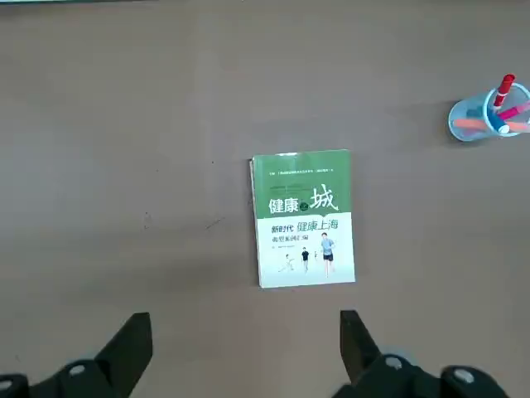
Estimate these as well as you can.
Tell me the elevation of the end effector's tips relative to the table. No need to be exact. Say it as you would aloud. Forty-six centimetres.
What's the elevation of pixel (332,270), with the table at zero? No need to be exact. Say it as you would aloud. Five centimetres.
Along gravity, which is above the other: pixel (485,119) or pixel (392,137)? Pixel (485,119).
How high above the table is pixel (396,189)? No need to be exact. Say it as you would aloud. Zero centimetres.
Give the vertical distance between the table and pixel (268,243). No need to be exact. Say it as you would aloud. Four centimetres.
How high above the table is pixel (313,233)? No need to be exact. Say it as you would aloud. Four centimetres.
